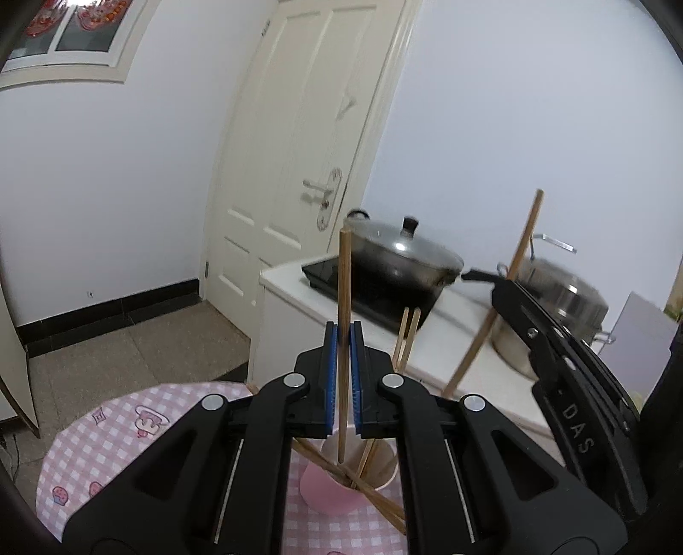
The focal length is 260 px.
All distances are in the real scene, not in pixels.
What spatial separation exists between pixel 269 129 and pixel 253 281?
30.71 inches

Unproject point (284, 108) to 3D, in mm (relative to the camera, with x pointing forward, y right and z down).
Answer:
(1064, -279, -723)

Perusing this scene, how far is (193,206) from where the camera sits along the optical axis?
4.505ft

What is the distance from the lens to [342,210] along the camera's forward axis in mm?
997

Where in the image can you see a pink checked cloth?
(106, 448)

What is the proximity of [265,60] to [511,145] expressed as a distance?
1.266m

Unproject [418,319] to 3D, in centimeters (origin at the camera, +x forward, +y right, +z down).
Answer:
(25.3, 7.4, 5.6)

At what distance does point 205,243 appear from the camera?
152.0 cm

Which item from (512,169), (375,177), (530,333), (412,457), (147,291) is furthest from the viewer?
(147,291)

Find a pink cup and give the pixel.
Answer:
(328, 490)

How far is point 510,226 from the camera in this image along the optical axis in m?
0.713

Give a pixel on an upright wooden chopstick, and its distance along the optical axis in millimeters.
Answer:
(343, 281), 117 millimeters

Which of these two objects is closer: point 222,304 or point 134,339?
point 134,339

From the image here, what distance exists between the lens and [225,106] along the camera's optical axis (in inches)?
48.54

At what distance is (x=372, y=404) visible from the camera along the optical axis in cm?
7.1

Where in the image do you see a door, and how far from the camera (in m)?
(298, 170), 1.076 m

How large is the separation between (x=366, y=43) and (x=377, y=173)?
596 millimetres

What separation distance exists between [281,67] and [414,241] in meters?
1.120

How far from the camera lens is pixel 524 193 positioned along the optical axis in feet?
2.194

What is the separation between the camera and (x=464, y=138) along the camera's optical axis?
2.403 ft

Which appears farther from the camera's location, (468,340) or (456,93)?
(456,93)
